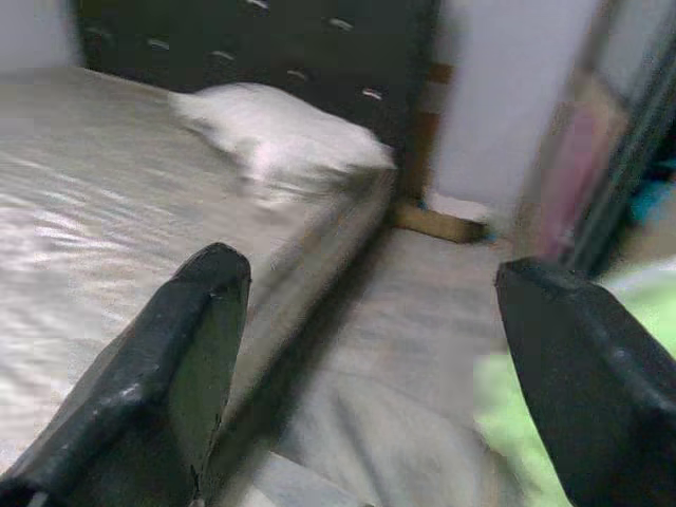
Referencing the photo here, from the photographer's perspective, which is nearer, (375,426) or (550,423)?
(550,423)

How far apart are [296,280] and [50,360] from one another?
41.8 centimetres

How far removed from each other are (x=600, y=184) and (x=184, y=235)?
2.682 feet

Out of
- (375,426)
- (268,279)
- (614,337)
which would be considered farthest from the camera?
(375,426)

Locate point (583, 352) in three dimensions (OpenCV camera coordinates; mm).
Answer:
(40, 17, 69)

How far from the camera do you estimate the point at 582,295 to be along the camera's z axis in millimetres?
75

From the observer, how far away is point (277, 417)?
3.059 feet

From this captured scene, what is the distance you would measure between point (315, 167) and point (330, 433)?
0.579 meters

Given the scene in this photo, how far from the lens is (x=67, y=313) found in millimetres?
614

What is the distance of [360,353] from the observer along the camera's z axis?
110.7 centimetres

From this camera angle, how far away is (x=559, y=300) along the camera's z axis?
76mm

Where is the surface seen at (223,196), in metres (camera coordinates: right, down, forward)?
(-0.252, -0.113, 0.938)

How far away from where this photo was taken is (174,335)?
0.209 feet

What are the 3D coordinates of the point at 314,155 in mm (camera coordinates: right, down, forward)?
(-54, -205, 950)

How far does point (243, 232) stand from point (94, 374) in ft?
2.598

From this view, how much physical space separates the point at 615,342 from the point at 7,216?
975 millimetres

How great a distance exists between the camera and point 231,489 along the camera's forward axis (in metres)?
0.806

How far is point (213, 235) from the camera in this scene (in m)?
0.820

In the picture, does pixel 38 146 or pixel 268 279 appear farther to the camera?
pixel 38 146

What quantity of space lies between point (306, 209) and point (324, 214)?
4.1 centimetres

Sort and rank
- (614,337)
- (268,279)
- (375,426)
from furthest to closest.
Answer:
(375,426) → (268,279) → (614,337)

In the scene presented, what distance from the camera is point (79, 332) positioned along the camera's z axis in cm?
58.8
